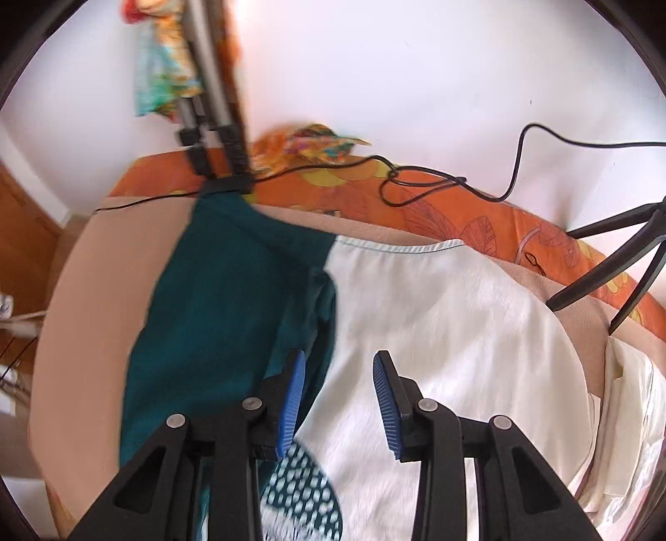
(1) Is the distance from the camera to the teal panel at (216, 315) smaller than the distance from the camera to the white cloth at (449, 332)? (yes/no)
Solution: No.
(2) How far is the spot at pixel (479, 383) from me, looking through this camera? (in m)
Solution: About 0.137 m.
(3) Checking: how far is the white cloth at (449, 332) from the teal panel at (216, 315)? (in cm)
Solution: About 16.1 cm.
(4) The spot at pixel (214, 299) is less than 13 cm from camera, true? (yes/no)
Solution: No.
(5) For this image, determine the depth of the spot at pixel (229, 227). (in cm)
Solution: About 20.8 cm.
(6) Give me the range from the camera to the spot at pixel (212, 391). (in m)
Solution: About 0.148 m.
